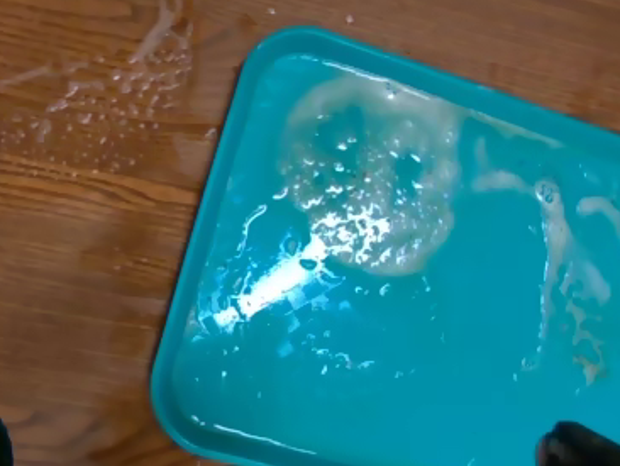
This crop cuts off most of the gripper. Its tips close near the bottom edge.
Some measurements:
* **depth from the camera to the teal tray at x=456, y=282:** 406 mm
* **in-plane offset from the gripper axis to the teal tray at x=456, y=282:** Right: 133 mm; down: 127 mm
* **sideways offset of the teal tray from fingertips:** Right: 133 mm
